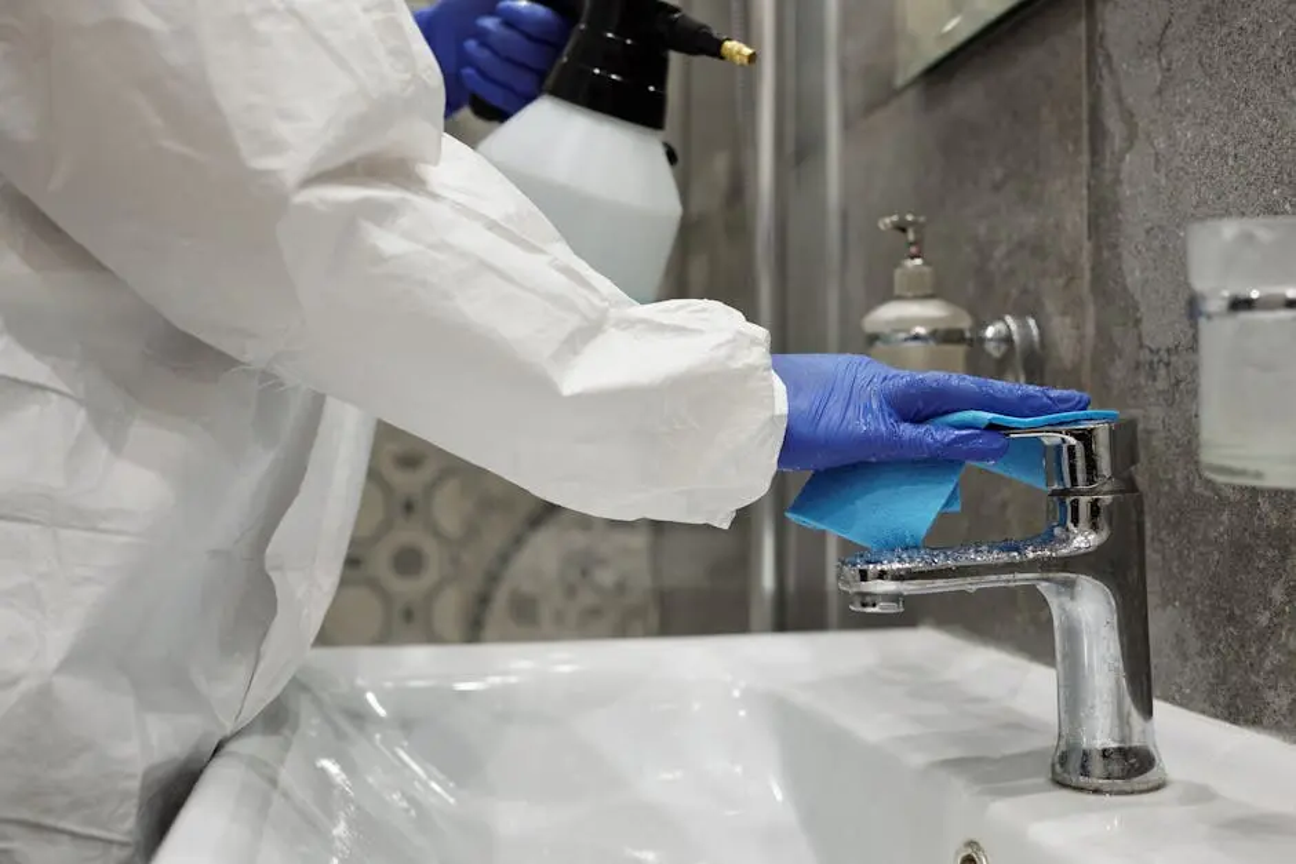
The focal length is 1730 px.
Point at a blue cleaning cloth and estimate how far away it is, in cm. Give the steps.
Position in the image: (917, 482)
Edge pixels: (798, 524), (1116, 414)
Span in pixels = sqrt((1116 - 798)^2 + (524 - 414)^2) = 336 px
Real span ≈ 16.5 cm
Depth = focal length * real span / span in pixels = 1730 * 16.5 / 336 = 85.0 cm
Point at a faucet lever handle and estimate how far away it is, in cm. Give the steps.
Position in the image: (1085, 452)
Edge pixels: (1005, 434), (1138, 452)
Span in pixels = sqrt((1138 - 1005)^2 + (452 - 434)^2) = 134 px
Real span ≈ 6.5 cm
Depth = focal length * real span / span in pixels = 1730 * 6.5 / 134 = 83.9 cm
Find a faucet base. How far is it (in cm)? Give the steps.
Position in the image: (1109, 769)
Edge pixels: (1054, 765), (1164, 772)
Span in pixels = sqrt((1164 - 1054)^2 + (772 - 765)^2) = 110 px
Real span ≈ 5.4 cm
Depth = focal length * real span / span in pixels = 1730 * 5.4 / 110 = 84.9 cm
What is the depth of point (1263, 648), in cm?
89.2
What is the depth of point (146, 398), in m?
0.787
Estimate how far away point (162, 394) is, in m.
0.792
